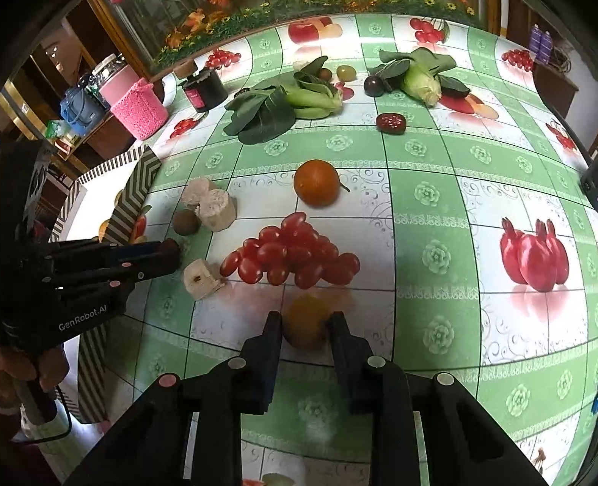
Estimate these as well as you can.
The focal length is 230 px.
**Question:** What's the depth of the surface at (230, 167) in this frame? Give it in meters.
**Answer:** 0.210 meters.

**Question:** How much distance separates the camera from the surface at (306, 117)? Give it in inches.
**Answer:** 8.4 inches.

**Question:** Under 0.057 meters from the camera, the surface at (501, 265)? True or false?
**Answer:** False.

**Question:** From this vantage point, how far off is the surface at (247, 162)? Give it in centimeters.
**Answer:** 20.6 centimeters.

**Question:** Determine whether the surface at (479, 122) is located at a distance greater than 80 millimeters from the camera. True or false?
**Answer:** True.

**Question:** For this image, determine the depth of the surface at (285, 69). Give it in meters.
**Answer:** 0.306 meters.

